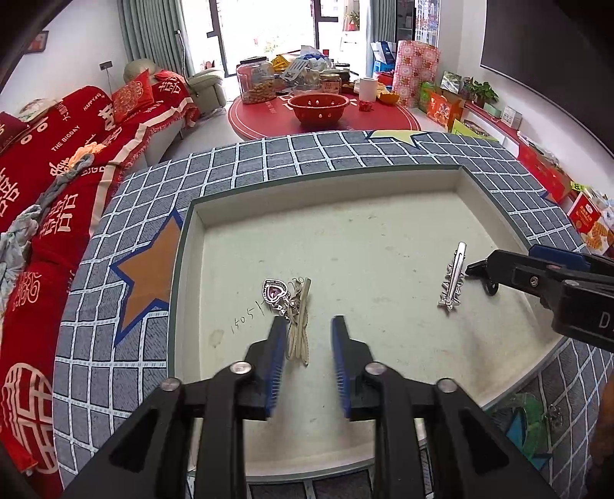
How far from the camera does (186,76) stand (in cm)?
193.9

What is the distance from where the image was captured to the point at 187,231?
0.579ft

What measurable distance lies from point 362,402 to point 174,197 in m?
0.297

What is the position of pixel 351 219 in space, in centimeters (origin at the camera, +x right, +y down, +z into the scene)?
(3.7, -3.9, 20.8)

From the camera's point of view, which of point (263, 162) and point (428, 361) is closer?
point (428, 361)

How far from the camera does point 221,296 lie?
17.1 cm

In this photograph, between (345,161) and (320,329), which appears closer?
(320,329)

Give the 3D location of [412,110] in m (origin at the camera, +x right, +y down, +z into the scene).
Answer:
(1.045, -1.544, 1.880)

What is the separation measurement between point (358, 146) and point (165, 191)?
0.275 meters

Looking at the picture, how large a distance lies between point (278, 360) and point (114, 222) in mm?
321

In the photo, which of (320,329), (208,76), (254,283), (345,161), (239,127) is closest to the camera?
(320,329)

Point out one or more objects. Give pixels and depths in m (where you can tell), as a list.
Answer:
- red-covered sofa [57, 172]
- pale shallow tray [326, 192]: 0.212 m
- heart pendant [274, 291]: 0.162 m
- beige hair clip [299, 337]: 0.146 m

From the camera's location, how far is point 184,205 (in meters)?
0.243

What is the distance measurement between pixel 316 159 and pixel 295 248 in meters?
0.149

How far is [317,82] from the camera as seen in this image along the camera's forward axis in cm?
83.5

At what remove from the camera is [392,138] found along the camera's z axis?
1.051 ft

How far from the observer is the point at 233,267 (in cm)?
18.6

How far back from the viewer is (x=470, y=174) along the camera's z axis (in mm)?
205
